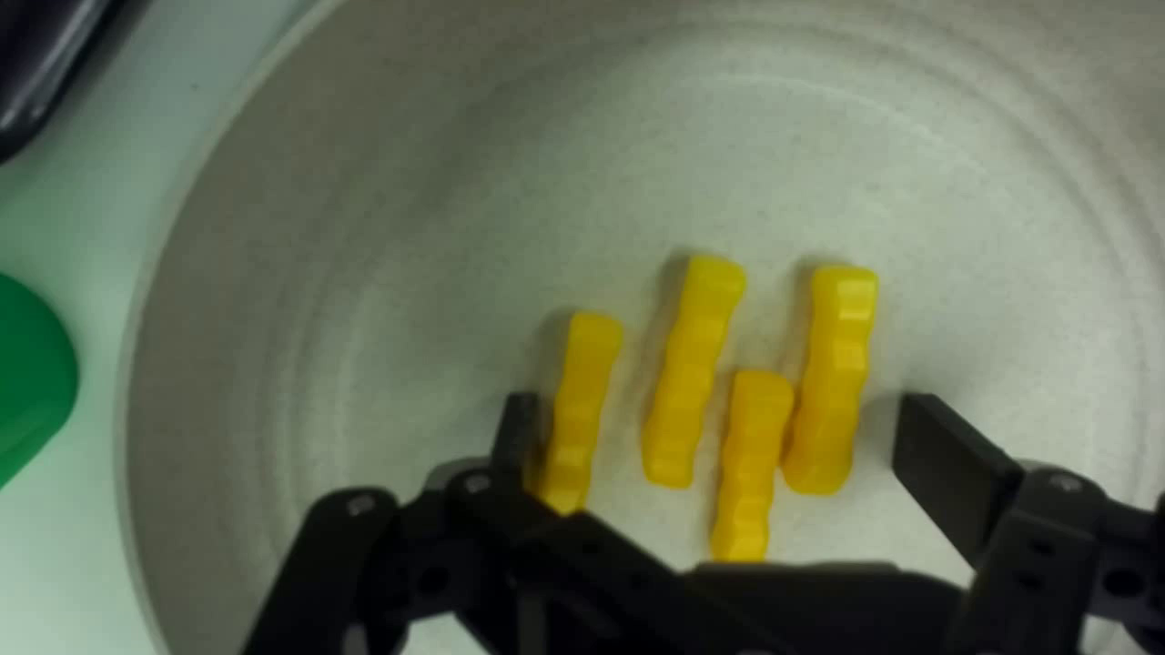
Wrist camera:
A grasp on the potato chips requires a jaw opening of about 0.013 metres.
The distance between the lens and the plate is 0.144 metres.
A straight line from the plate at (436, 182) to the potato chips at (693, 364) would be 0.070 metres long.
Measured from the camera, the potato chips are 0.154 metres away.
